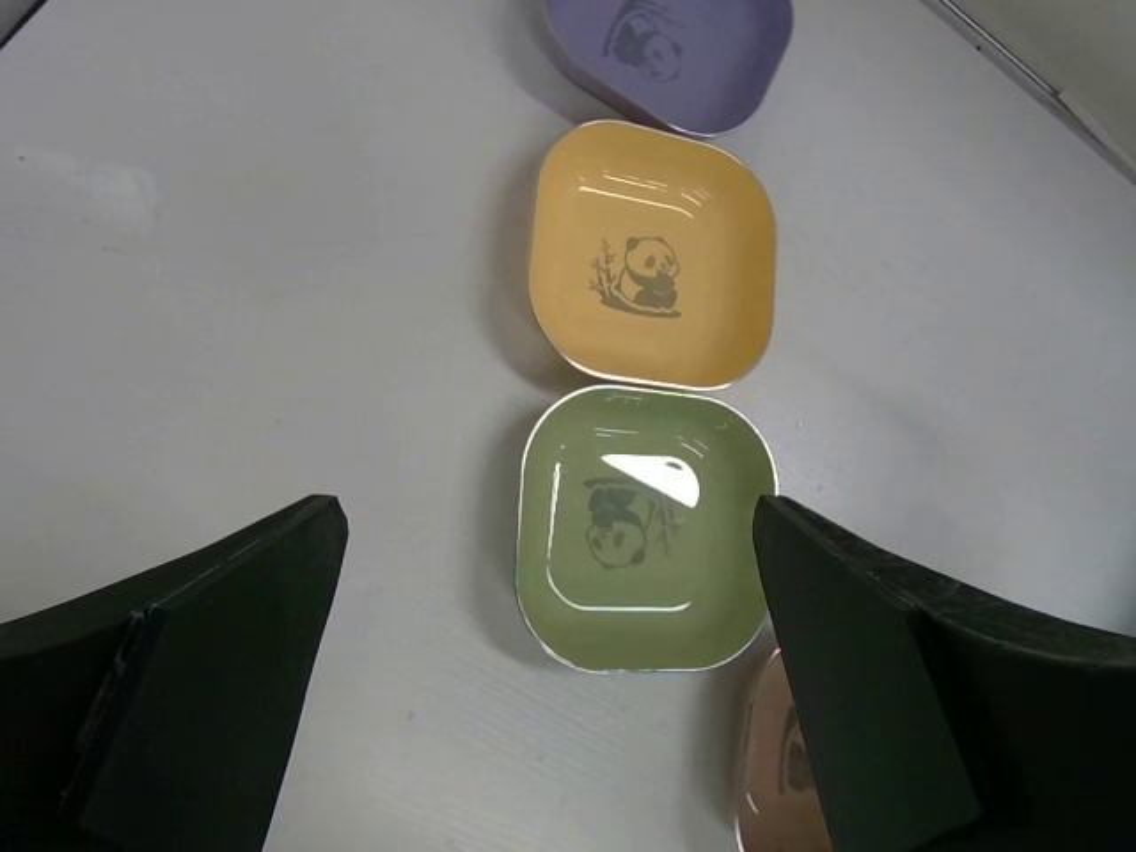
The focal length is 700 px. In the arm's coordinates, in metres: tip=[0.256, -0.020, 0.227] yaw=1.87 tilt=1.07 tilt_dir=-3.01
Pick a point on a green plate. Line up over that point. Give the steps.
Green plate: pixel (645, 483)
Where the gripper would land: (438, 532)
Error right in the picture ≈ 0.113 m
Error up in the picture ≈ 0.026 m
Picture right, in the arm's axes = (cos(yaw), sin(yaw)) = (cos(1.87), sin(1.87)) = (-0.295, 0.956)
Picture up, in the arm's axes = (-sin(yaw), cos(yaw)) = (-0.956, -0.295)
Move = error right × picture right + error up × picture up = 0.113 × (-0.295, 0.956) + 0.026 × (-0.956, -0.295) = (-0.058, 0.100) m
Goal = tip + move = (0.256, -0.020) + (-0.058, 0.100) = (0.198, 0.080) m
Length of the move = √((-0.058)² + 0.100²) = 0.116 m
Already lined up (within 0.02 m)? 0.116 ≥ 0.02, so no
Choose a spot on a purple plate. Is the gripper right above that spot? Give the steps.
Purple plate: pixel (687, 66)
Where the gripper would land: (438, 532)
Error right in the picture ≈ 0.144 m
Error up in the picture ≈ 0.284 m
Picture right, in the arm's axes = (cos(yaw), sin(yaw)) = (cos(1.87), sin(1.87)) = (-0.295, 0.956)
Picture up, in the arm's axes = (-sin(yaw), cos(yaw)) = (-0.956, -0.295)
Move = error right × picture right + error up × picture up = 0.144 × (-0.295, 0.956) + 0.284 × (-0.956, -0.295) = (-0.314, 0.054) m
Goal = tip + move = (0.256, -0.020) + (-0.314, 0.054) = (-0.058, 0.034) m
Length of the move = √((-0.314)² + 0.054²) = 0.319 m
Lined up (within 0.02 m)? 0.319 ≥ 0.02, so no
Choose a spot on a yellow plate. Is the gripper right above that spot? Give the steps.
Yellow plate: pixel (652, 229)
Where the gripper would land: (438, 532)
Error right in the picture ≈ 0.118 m
Error up in the picture ≈ 0.174 m
Picture right, in the arm's axes = (cos(yaw), sin(yaw)) = (cos(1.87), sin(1.87)) = (-0.295, 0.956)
Picture up, in the arm's axes = (-sin(yaw), cos(yaw)) = (-0.956, -0.295)
Move = error right × picture right + error up × picture up = 0.118 × (-0.295, 0.956) + 0.174 × (-0.956, -0.295) = (-0.201, 0.061) m
Goal = tip + move = (0.256, -0.020) + (-0.201, 0.061) = (0.055, 0.041) m
Length of the move = √((-0.201)² + 0.061²) = 0.210 m
Lined up (within 0.02 m)? 0.210 ≥ 0.02, so no
